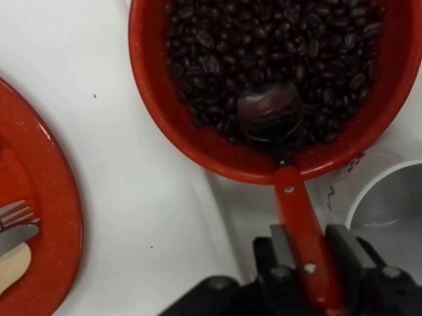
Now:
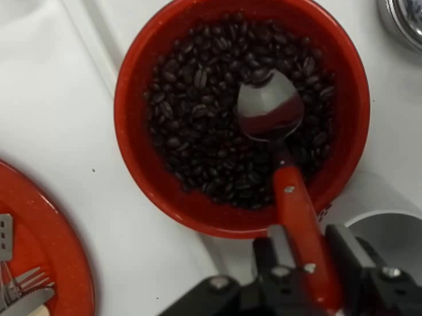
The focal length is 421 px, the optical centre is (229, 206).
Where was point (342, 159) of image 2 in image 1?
[383, 103]
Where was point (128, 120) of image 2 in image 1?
[144, 30]
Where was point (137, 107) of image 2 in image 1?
[155, 18]
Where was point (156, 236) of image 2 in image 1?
[158, 178]
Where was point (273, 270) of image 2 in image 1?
on the gripper
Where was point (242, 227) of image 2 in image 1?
[260, 171]
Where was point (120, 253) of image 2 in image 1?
[116, 193]
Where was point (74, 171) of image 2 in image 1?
[72, 94]
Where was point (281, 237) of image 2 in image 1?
on the gripper
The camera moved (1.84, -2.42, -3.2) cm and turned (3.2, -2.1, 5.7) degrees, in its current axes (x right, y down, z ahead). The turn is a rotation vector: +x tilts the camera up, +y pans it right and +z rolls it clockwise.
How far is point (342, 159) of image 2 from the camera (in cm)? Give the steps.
Match in image 1: (383, 103)
Lens distortion: small
Without the rotation = (383, 103) rotated by (-3.2, 2.1, -5.7) degrees = (389, 111)
Shift in y = 111 − 159 = -48 px
Pixels from centre = 111 − 206 = -95 px
Depth = (focal length × move down − pixels from centre × move ahead) / shift = (421 × (-2.42) − (-95) × (-3.2)) / (-48) = (-1018.82 − 304) / (-48) = -1322.82 / (-48) = 27.6 cm
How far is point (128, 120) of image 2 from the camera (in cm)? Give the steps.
Match in image 1: (144, 30)
Lens distortion: small
Without the rotation = (144, 30) rotated by (-3.2, 2.1, -5.7) degrees = (146, 66)
Shift in y = 66 − 120 = -54 px
Pixels from centre = 66 − 206 = -140 px
Depth = (focal length × move down − pixels from centre × move ahead) / shift = (421 × (-2.42) − (-140) × (-3.2)) / (-54) = (-1018.82 − 448) / (-54) = -1466.82 / (-54) = 27.2 cm
